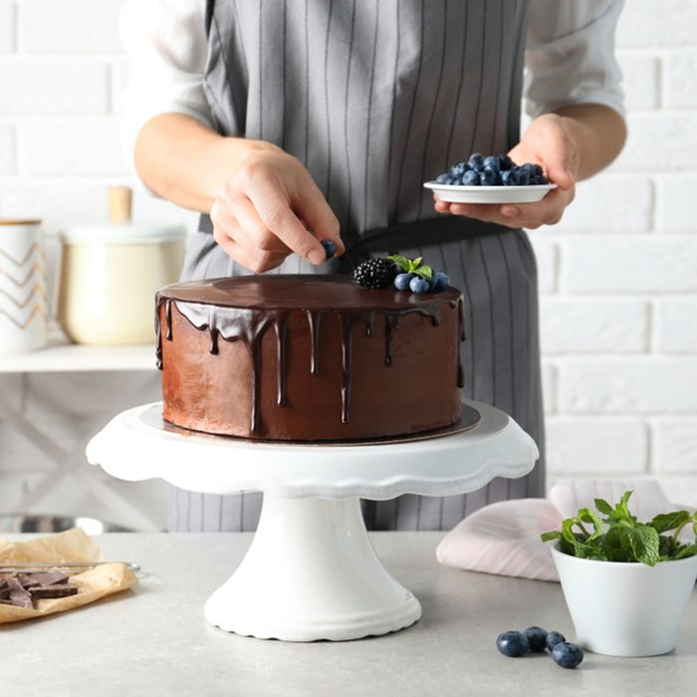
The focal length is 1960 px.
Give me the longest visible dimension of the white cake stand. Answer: Probably 0.29 meters.
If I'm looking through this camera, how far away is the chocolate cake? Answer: It's 1.26 meters away.
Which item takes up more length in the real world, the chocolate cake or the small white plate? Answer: Going with the chocolate cake.
